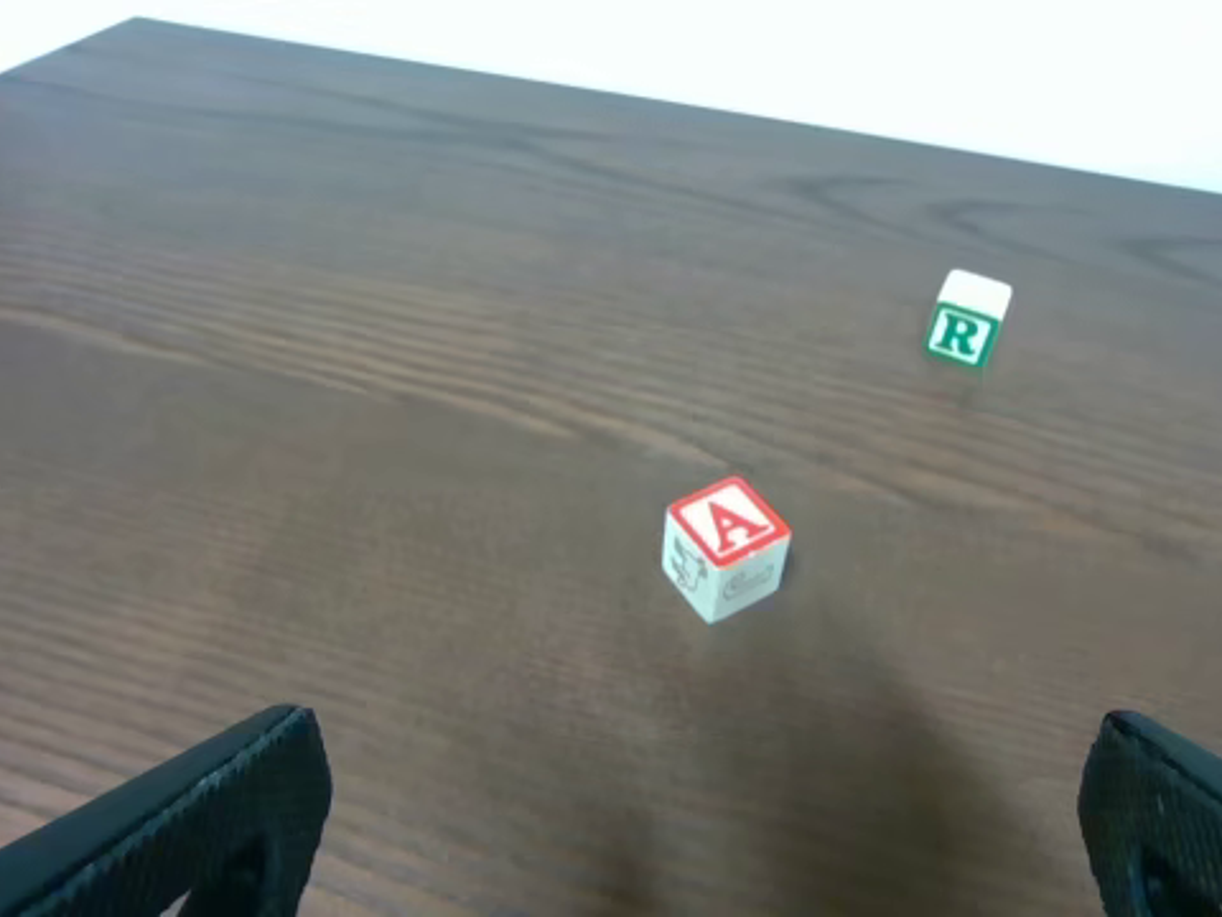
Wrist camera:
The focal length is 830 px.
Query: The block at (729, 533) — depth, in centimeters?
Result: 26.2 centimeters
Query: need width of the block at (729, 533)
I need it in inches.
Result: 1.6 inches
